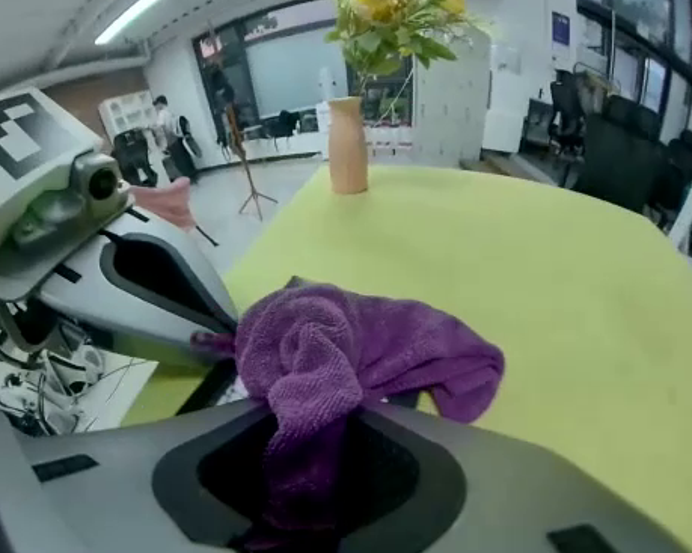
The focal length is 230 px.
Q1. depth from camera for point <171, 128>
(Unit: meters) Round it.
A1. 2.5 meters.

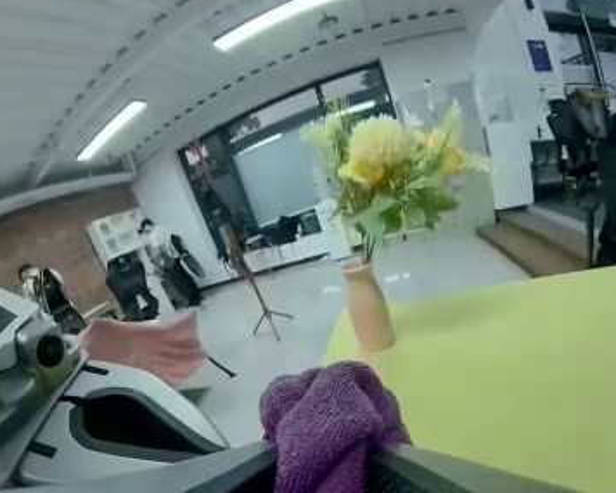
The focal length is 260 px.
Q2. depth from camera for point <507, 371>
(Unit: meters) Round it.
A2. 0.2 meters.

